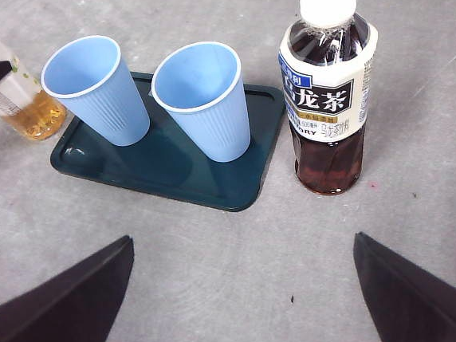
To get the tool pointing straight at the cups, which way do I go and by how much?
139 mm to the left; 10 mm up

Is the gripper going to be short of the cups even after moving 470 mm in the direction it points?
no

